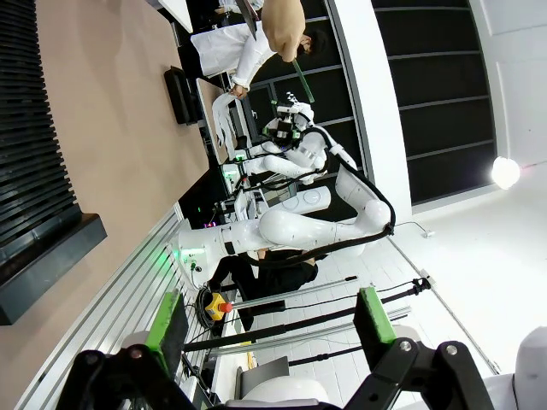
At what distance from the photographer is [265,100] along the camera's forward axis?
15.956ft

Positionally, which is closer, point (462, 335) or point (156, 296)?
point (156, 296)

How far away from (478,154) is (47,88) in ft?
21.242

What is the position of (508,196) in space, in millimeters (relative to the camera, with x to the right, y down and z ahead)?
(4557, -250, 4774)

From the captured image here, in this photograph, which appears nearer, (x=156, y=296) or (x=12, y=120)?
(x=12, y=120)

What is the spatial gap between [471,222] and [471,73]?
2.769 m

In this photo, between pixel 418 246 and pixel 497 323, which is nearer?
pixel 497 323

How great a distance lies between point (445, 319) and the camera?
2.878m

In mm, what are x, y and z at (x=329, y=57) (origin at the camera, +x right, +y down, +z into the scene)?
(924, -2491, 4593)

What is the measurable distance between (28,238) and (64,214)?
2.54 inches

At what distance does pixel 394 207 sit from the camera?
5.112m

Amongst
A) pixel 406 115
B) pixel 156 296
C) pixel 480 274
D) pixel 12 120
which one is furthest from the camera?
pixel 406 115

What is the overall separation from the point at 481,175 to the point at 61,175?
6635 mm

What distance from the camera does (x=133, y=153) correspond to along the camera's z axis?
53.4cm

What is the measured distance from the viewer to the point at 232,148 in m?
2.608

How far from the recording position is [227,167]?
2.101m

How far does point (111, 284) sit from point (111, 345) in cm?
13.5

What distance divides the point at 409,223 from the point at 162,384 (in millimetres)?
5511

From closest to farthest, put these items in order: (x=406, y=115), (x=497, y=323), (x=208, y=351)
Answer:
(x=208, y=351)
(x=497, y=323)
(x=406, y=115)

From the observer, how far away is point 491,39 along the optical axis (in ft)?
13.007

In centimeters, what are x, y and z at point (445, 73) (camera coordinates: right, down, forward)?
(308.5, -242.9, 455.6)

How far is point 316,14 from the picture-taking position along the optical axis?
4.352 meters

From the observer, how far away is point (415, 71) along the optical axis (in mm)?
4565
